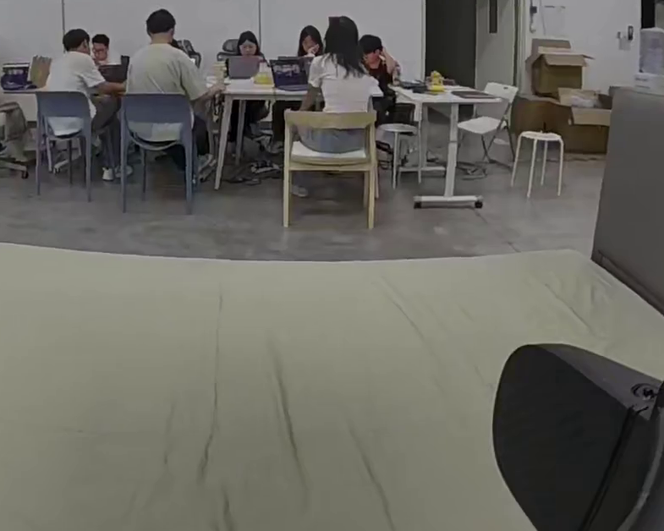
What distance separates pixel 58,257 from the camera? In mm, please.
It's 1289 millimeters away.
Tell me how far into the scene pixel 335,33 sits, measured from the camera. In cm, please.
It's roughly 269.9 centimeters from the lens.
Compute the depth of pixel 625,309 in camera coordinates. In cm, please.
114.6 centimeters, roughly.
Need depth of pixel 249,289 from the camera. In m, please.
1.237 meters from the camera.
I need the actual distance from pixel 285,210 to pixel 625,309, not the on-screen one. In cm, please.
roughly 218.2 centimeters
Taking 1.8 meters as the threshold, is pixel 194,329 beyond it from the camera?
Nope
